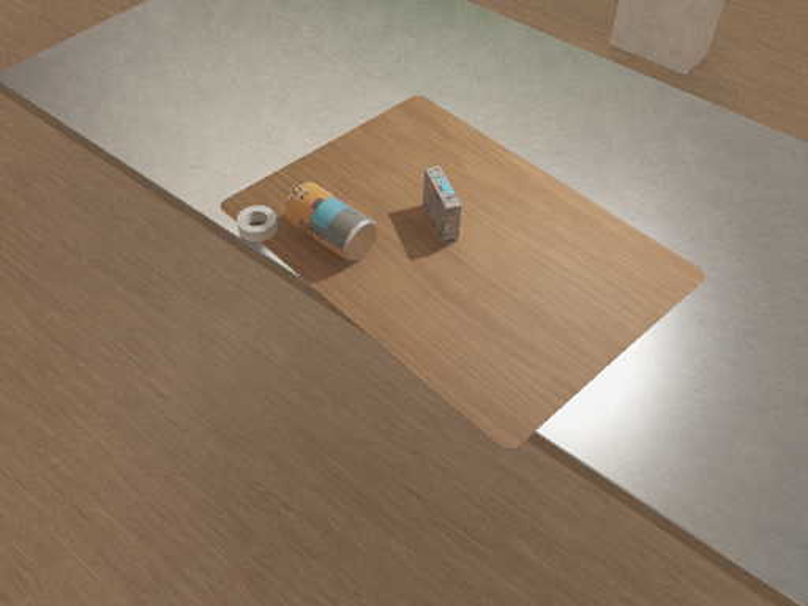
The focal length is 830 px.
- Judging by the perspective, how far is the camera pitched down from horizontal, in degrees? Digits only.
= 49
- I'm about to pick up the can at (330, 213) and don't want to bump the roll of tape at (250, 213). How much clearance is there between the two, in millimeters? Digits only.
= 17
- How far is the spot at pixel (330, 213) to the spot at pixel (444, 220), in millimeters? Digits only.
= 157
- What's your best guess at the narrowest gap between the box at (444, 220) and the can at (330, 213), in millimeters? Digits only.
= 91
